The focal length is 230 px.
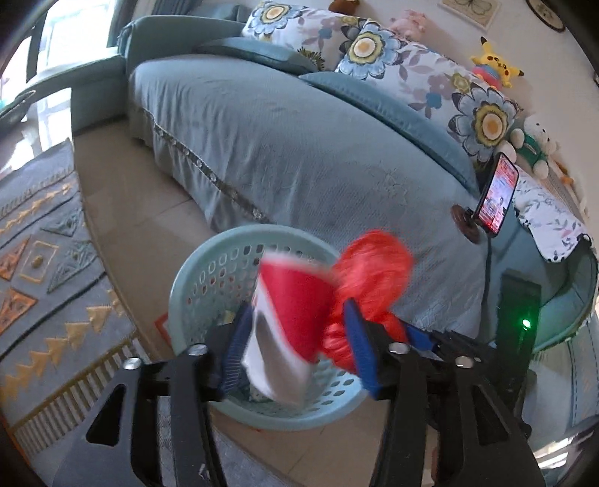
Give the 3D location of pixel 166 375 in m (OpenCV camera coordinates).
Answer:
(-0.048, 0.045, 0.063)

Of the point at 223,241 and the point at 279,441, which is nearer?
the point at 223,241

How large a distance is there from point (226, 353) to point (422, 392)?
6.6cm

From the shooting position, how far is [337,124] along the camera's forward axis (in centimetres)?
44.8

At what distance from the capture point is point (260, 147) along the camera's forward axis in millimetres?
428

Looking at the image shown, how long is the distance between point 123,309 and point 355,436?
61.7 centimetres

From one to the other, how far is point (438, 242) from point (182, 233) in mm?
667

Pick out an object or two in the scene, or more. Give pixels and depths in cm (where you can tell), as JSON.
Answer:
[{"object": "blue-grey sofa", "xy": [300, 150], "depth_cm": 38.9}, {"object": "stand", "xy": [464, 224], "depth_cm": 37.7}, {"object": "pale blue perforated basket", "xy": [210, 270], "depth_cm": 28.3}, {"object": "patterned rug", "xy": [41, 232]}, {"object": "bag", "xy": [374, 270]}]

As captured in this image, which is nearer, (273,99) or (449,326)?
(449,326)

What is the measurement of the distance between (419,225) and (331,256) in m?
0.161

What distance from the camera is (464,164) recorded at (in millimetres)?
522

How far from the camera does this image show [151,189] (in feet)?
2.288

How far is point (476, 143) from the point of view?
0.577m

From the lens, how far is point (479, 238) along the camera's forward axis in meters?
0.380

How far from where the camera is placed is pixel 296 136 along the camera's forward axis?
39.0 centimetres

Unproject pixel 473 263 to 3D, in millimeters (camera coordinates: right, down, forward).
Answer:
(318, 29, 333)

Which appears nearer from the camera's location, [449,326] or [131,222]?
[449,326]

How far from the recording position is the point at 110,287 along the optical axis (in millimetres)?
135
